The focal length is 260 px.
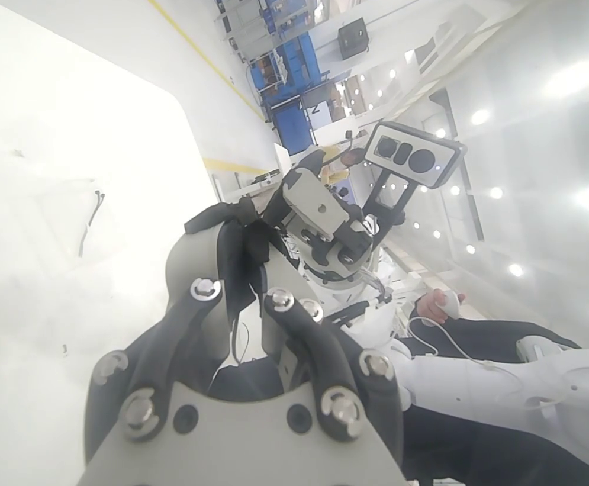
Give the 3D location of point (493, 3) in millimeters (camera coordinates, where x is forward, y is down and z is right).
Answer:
(4257, -3513, 2837)

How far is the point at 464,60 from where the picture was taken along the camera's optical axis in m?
5.00

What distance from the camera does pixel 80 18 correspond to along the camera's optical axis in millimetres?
1273

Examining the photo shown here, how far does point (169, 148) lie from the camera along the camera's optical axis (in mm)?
537

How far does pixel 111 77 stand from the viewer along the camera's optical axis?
41.0cm

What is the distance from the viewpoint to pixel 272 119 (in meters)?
5.67

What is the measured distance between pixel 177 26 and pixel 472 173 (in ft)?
17.54

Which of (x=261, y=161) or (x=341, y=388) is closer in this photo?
(x=341, y=388)

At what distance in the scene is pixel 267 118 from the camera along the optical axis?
567.6cm

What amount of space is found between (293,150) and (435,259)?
399.5 centimetres

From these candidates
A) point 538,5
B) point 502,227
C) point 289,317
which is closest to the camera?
point 289,317

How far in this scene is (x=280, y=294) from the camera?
9.3cm

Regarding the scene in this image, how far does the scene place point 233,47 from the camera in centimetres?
459.3

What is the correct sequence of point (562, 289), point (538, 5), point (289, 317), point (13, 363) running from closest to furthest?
point (289, 317) → point (13, 363) → point (538, 5) → point (562, 289)

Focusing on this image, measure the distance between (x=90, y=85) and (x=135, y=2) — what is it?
2.54 meters

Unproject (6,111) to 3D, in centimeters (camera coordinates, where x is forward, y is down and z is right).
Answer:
(22.8, -14.2, -31.0)

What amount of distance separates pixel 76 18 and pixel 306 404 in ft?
7.07

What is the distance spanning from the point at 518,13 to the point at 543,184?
2440 millimetres

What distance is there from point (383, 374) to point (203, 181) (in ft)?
2.23

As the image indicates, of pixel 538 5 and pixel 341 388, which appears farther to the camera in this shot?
pixel 538 5

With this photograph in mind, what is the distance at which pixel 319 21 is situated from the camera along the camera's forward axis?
4.92 meters

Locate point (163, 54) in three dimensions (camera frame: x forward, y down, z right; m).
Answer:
(2.132, -1.713, -1.187)

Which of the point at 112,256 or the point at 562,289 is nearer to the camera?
the point at 112,256
